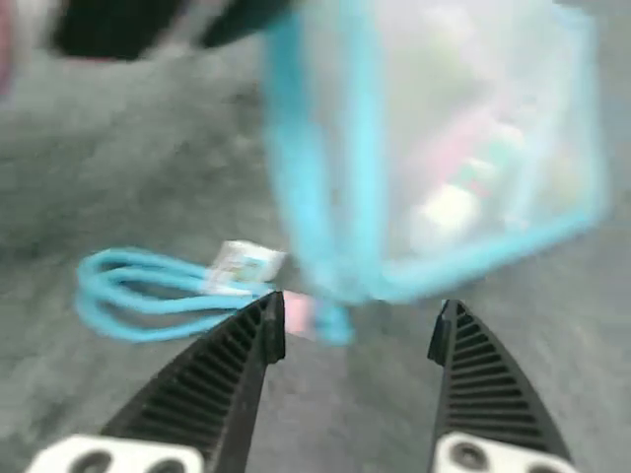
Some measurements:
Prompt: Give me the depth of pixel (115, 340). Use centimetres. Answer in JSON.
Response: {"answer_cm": 20}

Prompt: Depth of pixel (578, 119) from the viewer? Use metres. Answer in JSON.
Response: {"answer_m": 0.27}

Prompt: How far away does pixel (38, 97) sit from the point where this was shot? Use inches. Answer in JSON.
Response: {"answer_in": 8}

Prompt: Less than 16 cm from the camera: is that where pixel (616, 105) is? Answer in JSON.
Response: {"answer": false}

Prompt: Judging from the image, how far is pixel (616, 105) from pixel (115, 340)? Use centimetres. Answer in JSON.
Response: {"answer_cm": 32}

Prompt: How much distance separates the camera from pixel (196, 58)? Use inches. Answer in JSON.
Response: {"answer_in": 9}

